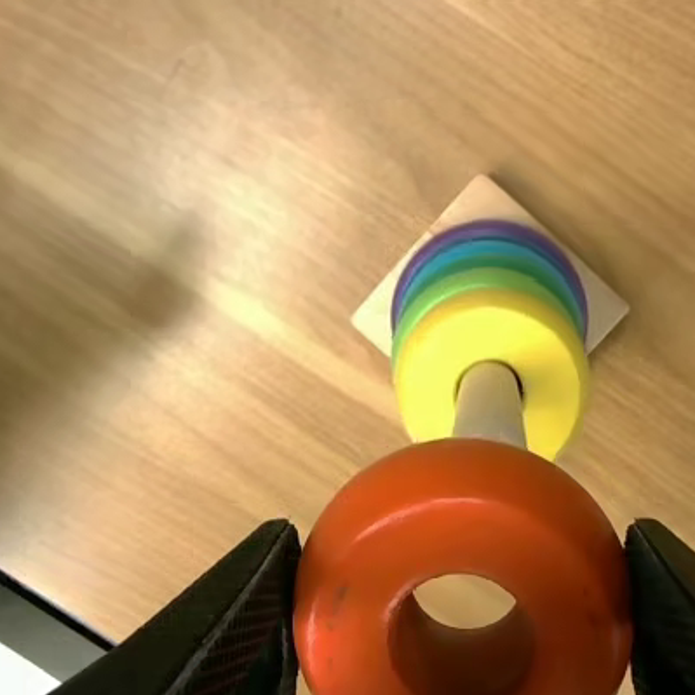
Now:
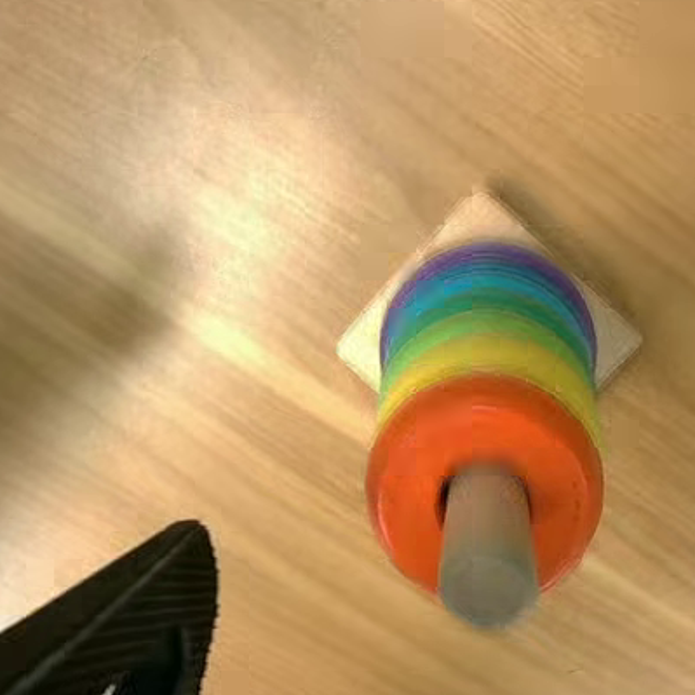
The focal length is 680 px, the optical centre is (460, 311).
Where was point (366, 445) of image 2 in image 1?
[380, 411]
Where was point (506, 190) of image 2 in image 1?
[504, 175]
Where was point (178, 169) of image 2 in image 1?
[208, 158]
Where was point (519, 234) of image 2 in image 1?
[516, 212]
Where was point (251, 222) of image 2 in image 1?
[274, 205]
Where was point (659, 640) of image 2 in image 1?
hidden
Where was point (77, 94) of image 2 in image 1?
[117, 90]
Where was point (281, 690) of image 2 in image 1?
hidden
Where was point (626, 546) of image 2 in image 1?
[618, 505]
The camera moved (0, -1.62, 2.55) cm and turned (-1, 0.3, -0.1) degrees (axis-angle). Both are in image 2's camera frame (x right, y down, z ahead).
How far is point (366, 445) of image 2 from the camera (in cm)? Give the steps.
In image 1: (380, 411)
Lens distortion: small
Without the rotation = (380, 411) rotated by (1, -0.3, 0.1) degrees = (376, 399)
Parallax in y = 399 − 445 = -46 px
Pixels from centre = 399 − 311 = 88 px
Depth = (focal length × move down − pixels from centre × move ahead) ÷ parallax = (680 × (-1.62) − 88 × 2.55) ÷ (-46) = (-1101.6 − 224.4) ÷ (-46) = -1326 ÷ (-46) = 28.8 cm
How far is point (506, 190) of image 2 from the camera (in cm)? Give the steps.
In image 1: (504, 175)
Lens distortion: small
Without the rotation = (504, 175) rotated by (1, -0.3, 0.1) degrees = (501, 163)
Parallax in y = 163 − 190 = -27 px
Pixels from centre = 163 − 311 = -148 px
Depth = (focal length × move down − pixels from centre × move ahead) ÷ parallax = (680 × (-1.62) − (-148) × 2.55) ÷ (-27) = (-1101.6 − (-377.4)) ÷ (-27) = -724.2 ÷ (-27) = 26.8 cm
